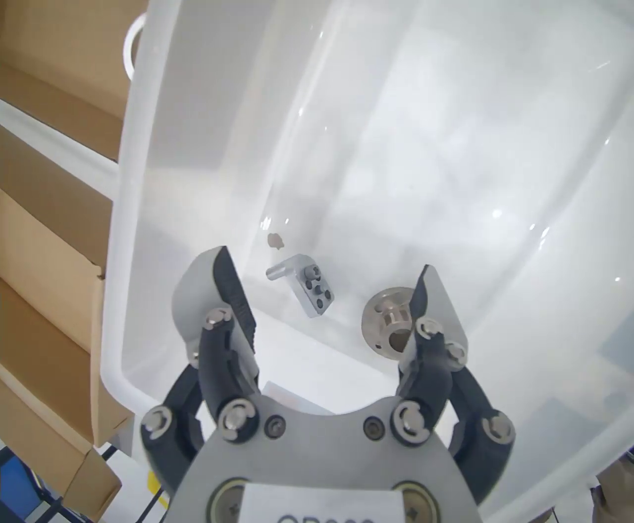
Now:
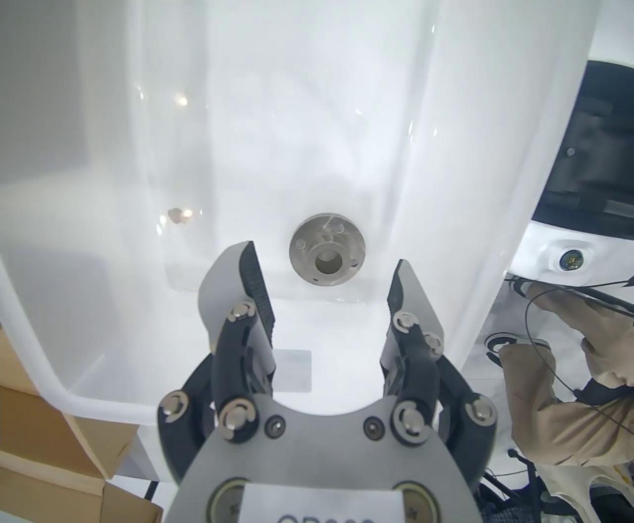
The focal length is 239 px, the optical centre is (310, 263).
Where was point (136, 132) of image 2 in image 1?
[274, 153]
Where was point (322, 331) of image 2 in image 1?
[363, 398]
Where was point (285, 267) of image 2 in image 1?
[352, 324]
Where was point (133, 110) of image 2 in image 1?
[280, 133]
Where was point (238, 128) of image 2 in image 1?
[372, 183]
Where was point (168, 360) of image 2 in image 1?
hidden
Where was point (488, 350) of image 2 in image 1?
hidden
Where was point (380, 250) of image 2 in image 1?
hidden
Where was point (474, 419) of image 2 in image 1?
on the gripper
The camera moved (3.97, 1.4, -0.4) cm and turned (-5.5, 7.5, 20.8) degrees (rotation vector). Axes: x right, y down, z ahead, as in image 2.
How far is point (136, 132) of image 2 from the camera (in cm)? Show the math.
In image 1: (274, 153)
Lens distortion: too large to triangulate
Estimated depth ≈ 13.6 cm
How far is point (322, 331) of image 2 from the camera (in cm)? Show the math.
In image 1: (363, 398)
Lens distortion: small
Corrected for the turn = (363, 398) rotated by (5.5, -7.5, -20.8) degrees = (367, 346)
Shift in x = 367 - 322 = 45 px
Pixels from centre = 367 - 310 = 57 px
Depth = (focal length · move right - pixels from centre · move ahead) / shift = (239 · 3.97 - 57 · (-0.4)) / 45 = (948.83 - (-22.8)) / 45 = 971.63 / 45 = 21.6 cm
